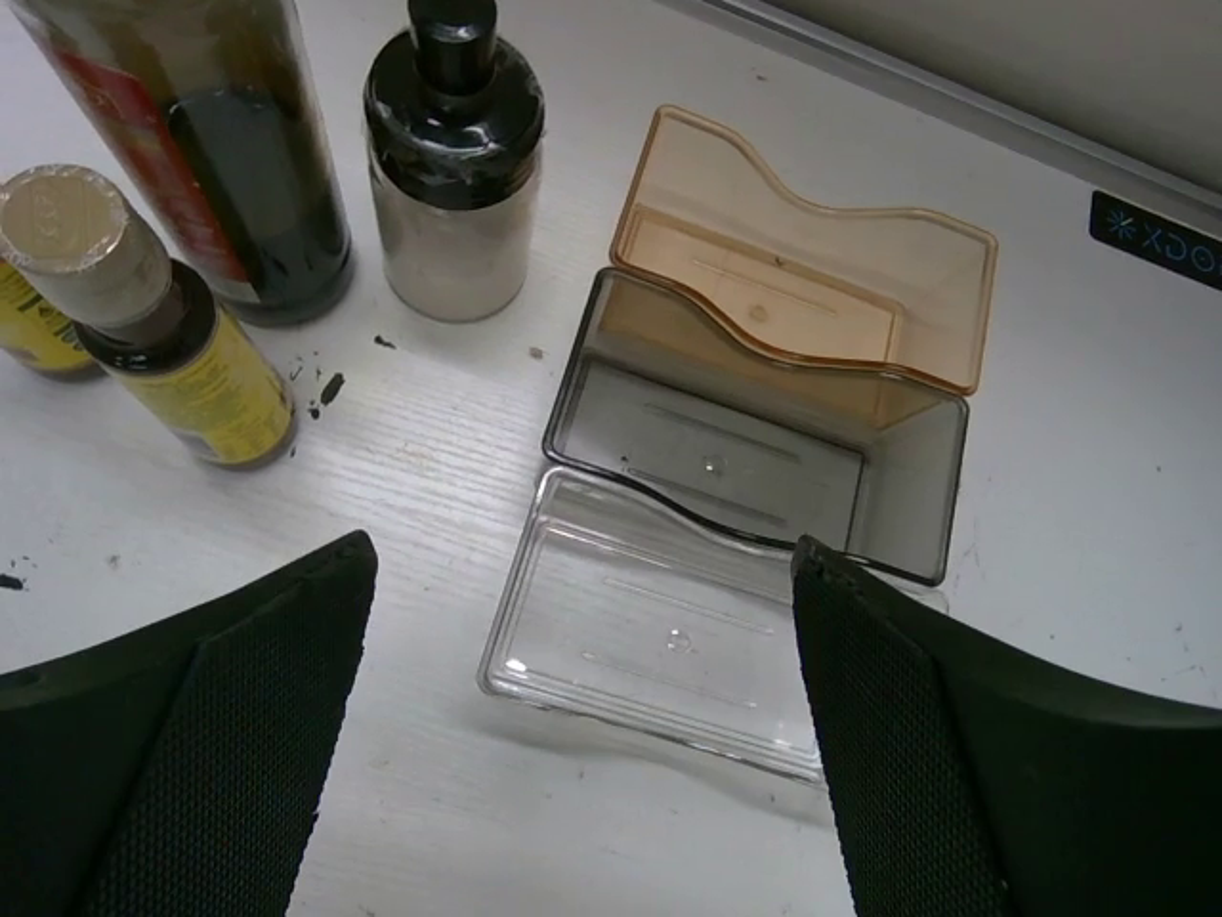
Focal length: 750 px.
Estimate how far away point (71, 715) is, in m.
0.07
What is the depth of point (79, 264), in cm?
16.5
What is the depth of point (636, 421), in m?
0.34
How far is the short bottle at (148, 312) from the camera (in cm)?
20.1
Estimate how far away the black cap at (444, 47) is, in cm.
22.1
